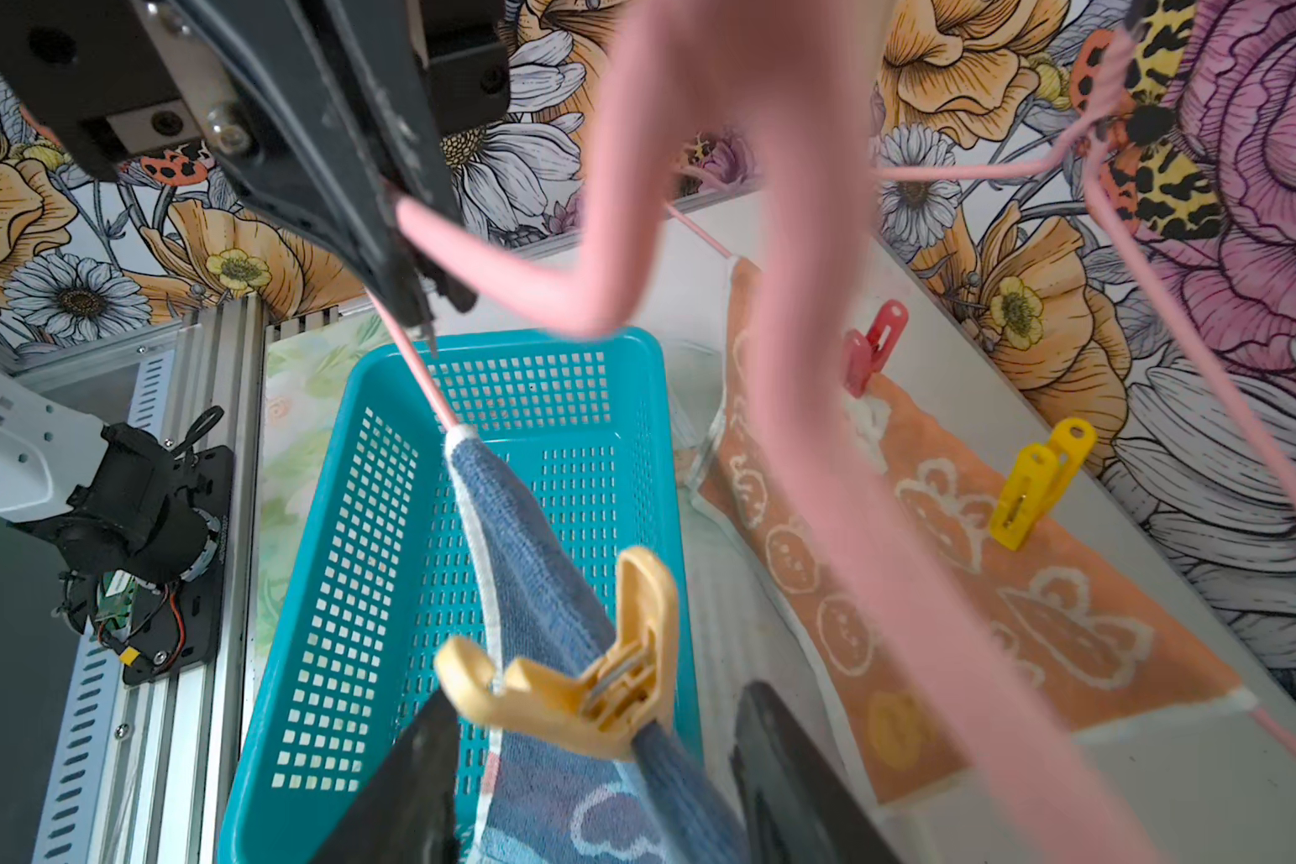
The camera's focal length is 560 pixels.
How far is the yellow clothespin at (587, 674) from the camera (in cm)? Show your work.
True size ≈ 3.5 cm
Opposite edges: (484, 726), (679, 628)
Size in the image = sqrt((679 - 484)^2 + (726 - 628)^2) = 218 px
Depth = focal length * true size / size in the image = 560 * 3.5 / 218 = 9.0 cm
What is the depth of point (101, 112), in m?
0.114
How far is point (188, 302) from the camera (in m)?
0.669
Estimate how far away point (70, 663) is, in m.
0.469
